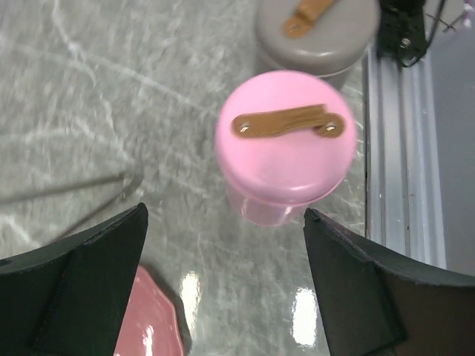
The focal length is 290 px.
Hey, how wide's the pink box? No need to be exact.
11 centimeters

